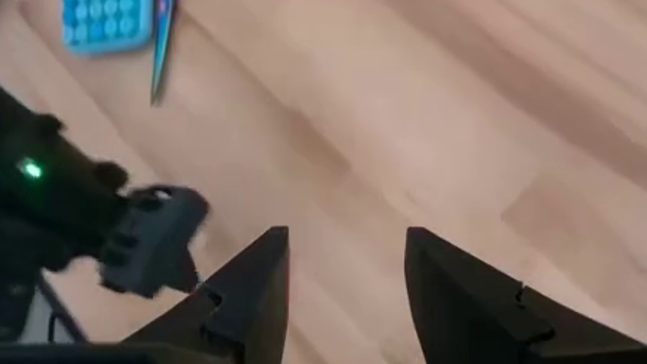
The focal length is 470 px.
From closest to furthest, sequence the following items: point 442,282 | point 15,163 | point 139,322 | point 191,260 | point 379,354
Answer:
point 442,282, point 15,163, point 191,260, point 379,354, point 139,322

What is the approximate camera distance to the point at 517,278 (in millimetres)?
328

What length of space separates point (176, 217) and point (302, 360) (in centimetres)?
22.1

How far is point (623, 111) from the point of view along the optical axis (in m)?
0.30

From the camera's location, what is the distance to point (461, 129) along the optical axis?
340mm

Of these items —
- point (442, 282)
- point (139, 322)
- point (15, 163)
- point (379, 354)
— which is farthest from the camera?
point (139, 322)

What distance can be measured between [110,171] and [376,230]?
19.7 centimetres

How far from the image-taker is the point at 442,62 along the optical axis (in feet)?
1.13

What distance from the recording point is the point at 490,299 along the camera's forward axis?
0.238 ft

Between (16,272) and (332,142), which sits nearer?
(16,272)

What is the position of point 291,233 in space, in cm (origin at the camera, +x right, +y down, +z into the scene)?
(-2.7, 4.2, 39.4)

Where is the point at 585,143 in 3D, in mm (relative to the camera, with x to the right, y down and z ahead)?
(171, -25, 310)

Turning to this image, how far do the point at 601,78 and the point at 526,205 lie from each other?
0.311 ft

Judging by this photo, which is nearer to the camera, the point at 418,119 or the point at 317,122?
the point at 418,119

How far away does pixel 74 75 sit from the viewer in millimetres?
489

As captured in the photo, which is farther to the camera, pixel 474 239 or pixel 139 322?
pixel 139 322

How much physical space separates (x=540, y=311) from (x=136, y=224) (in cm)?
18.6

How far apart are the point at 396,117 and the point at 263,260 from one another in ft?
0.94

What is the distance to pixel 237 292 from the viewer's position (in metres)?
0.07

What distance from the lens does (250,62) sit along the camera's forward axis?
406mm

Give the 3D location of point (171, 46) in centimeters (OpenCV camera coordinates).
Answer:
(-14.6, -12.9, 43.8)

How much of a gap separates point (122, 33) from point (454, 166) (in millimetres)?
326

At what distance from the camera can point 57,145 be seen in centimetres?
23.5
